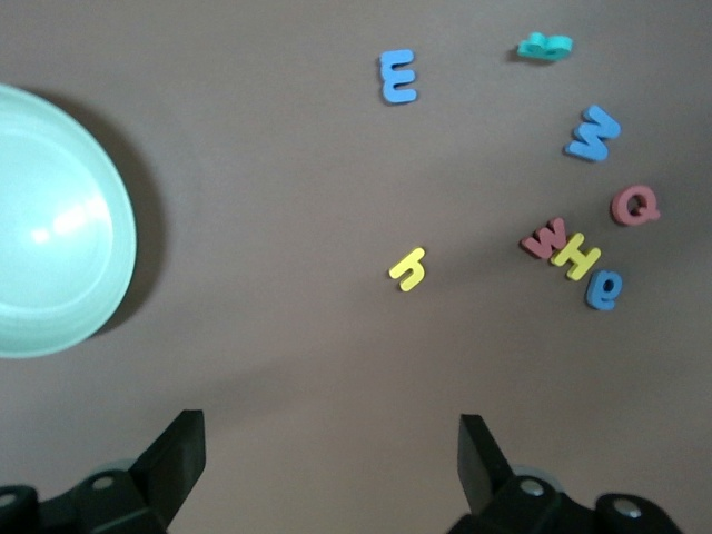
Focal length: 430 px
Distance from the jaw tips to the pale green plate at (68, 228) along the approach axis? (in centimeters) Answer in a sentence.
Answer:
Along the tool axis, the pale green plate at (68, 228) sits beyond the tool tip by 17.4 cm.
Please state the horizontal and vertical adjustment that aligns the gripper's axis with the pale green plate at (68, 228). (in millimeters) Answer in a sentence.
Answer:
Aligning the claw with the pale green plate at (68, 228) in the gripper frame takes 215 mm left and 81 mm up.
